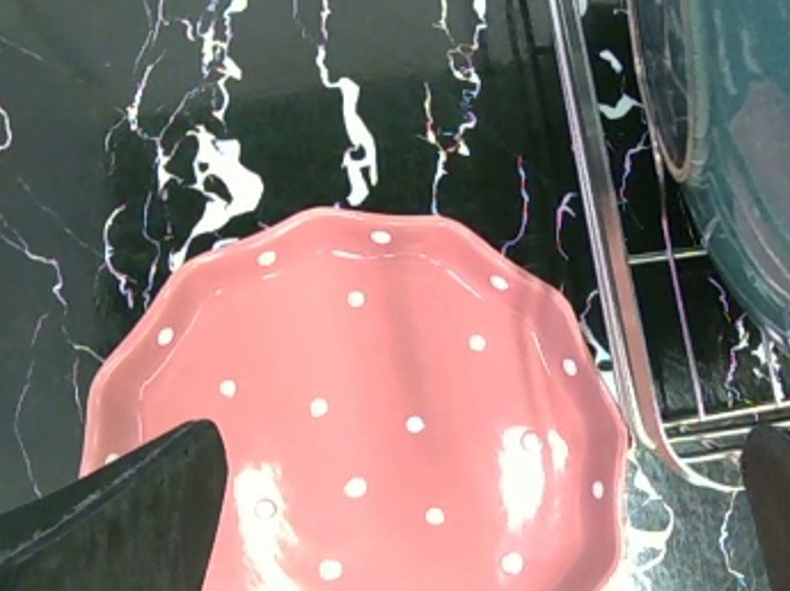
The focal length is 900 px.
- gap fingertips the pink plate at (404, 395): 19.0 cm.
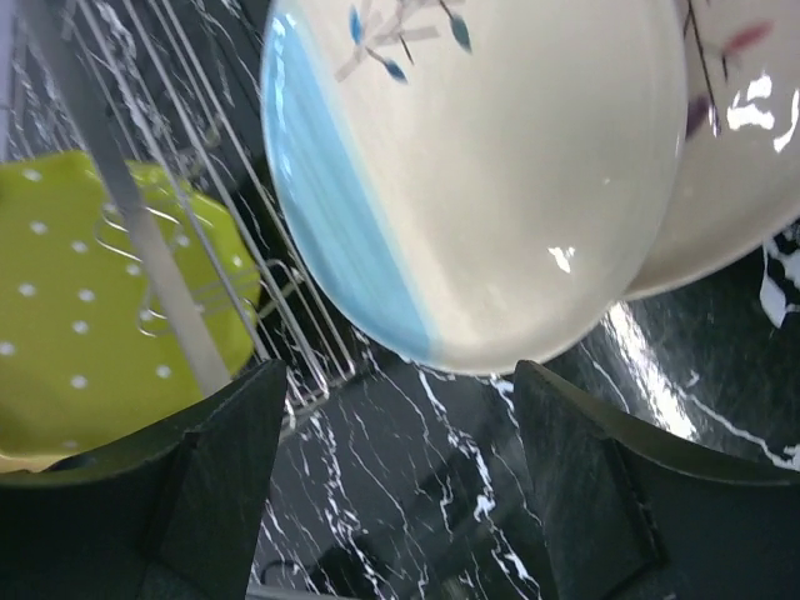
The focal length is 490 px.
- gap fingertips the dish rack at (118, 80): 43.1 cm.
